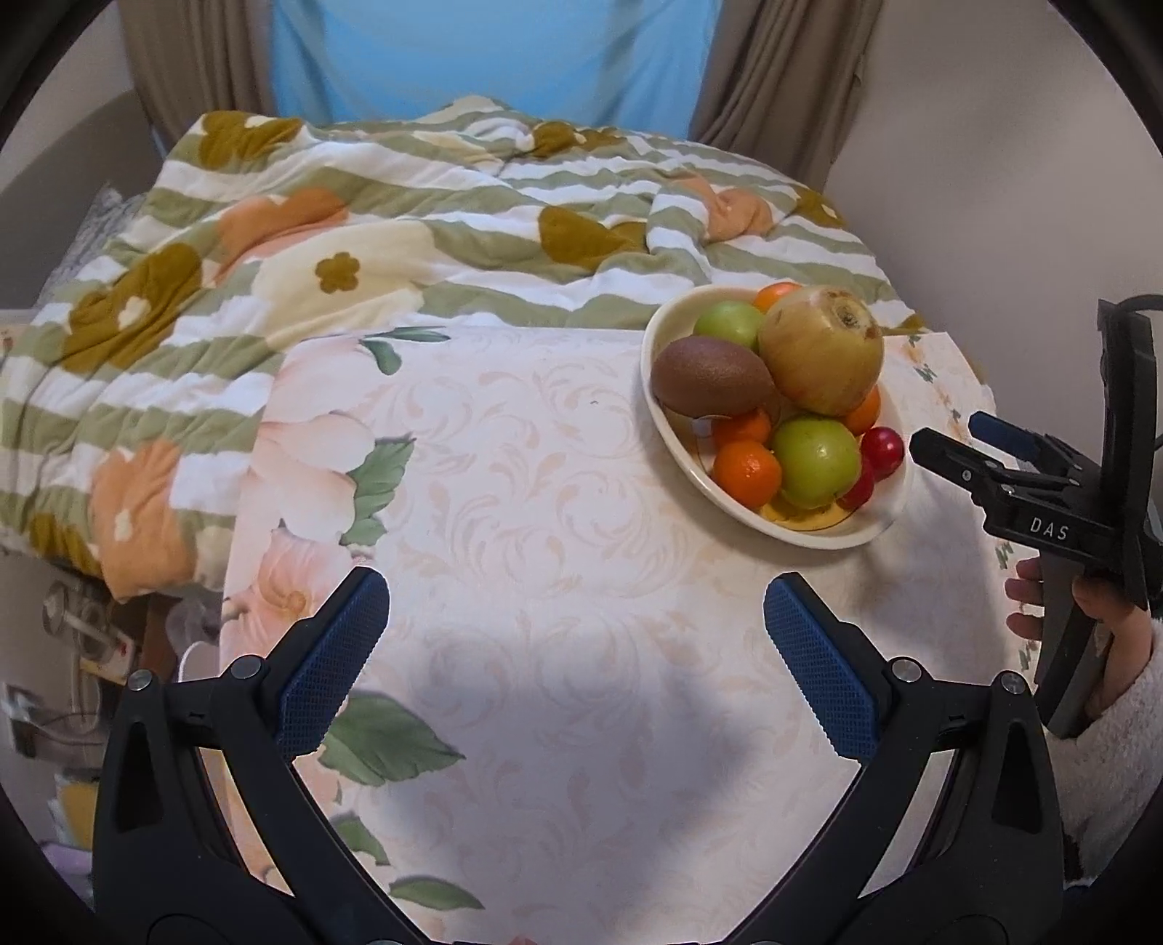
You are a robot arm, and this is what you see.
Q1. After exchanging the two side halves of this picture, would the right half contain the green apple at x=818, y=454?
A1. no

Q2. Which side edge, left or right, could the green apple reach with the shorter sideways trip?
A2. right

